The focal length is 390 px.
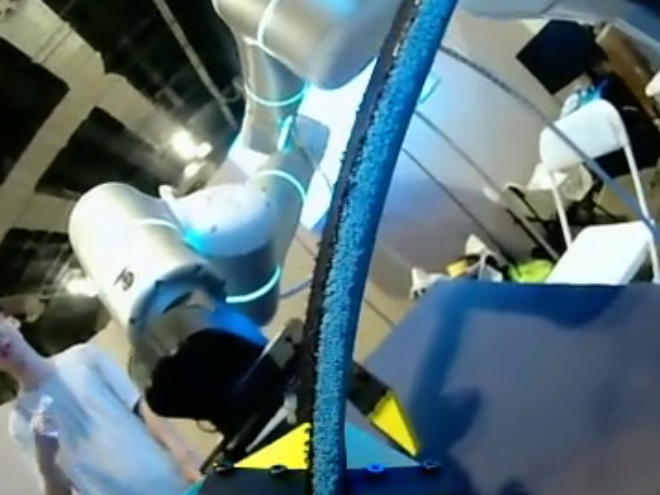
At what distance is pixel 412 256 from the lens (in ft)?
7.447

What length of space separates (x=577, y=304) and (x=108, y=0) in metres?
4.399

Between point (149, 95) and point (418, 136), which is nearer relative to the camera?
point (418, 136)

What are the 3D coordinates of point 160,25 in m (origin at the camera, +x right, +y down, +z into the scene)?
(-1.928, -2.597, 3.688)

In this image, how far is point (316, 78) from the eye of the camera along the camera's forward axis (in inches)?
14.09

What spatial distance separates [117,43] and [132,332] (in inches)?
176.77

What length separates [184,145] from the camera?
565.6 cm

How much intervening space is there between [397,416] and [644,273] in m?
1.129

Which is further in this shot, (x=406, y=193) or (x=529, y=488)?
(x=406, y=193)

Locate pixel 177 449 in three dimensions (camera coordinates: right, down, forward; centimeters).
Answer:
(-46.3, 60.1, 100.3)

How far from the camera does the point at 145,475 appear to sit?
2.946 ft

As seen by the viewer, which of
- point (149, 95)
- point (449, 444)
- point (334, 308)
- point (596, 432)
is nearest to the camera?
point (334, 308)

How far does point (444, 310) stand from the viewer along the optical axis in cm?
81.2

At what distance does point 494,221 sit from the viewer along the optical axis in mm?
2188

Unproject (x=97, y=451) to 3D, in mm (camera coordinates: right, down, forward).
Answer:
(-679, 578, 877)

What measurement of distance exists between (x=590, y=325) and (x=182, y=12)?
16.031 feet

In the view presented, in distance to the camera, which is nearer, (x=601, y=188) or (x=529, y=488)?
(x=529, y=488)

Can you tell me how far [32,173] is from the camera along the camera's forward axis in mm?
3633

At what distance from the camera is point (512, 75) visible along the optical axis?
2180mm

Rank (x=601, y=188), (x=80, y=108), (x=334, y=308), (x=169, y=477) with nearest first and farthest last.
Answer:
(x=334, y=308) → (x=169, y=477) → (x=601, y=188) → (x=80, y=108)

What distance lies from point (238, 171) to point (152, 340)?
2.310 metres

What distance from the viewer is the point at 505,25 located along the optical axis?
217.7 centimetres

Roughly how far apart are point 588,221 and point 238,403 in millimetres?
2195
